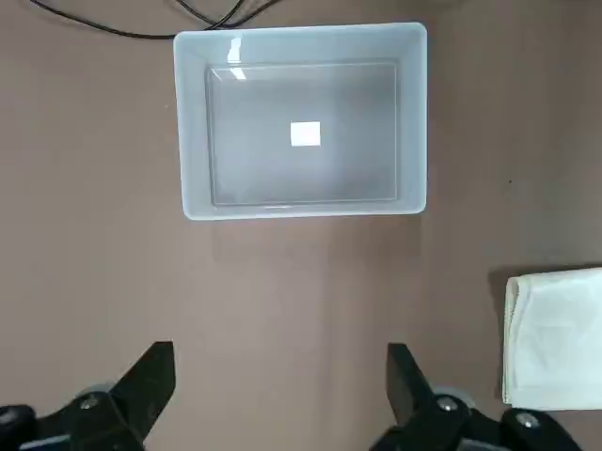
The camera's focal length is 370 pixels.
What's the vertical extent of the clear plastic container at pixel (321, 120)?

10.2 cm

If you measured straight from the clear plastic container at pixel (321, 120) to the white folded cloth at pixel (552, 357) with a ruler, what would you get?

53.3 cm

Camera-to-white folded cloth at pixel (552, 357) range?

58.5 cm

